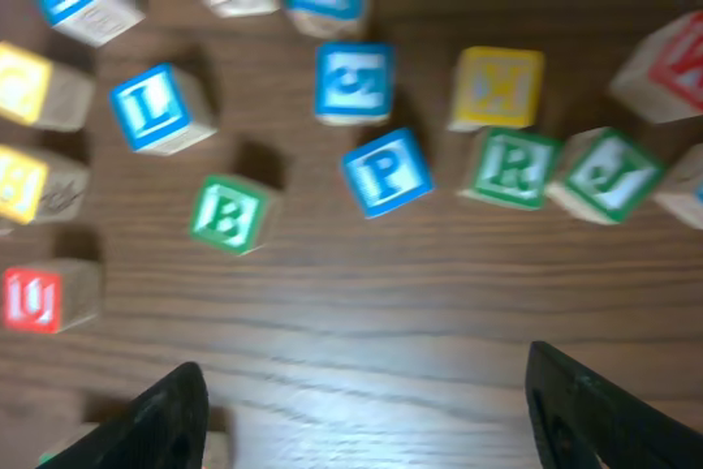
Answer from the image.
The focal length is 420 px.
If a tag for the gripper must sit beside it facing the yellow-faced cube located at (13, 180), should it go on the gripper's right or left side?
Left.
If you covered the half of the photo that does show the yellow cube located at (500, 72), which half would stay visible, right or left?
Left.
Which direction, right or left in the image, do you nudge the yellow-faced cube located at (13, 180) to move it farther from the yellow cube located at (500, 72)?
Left.
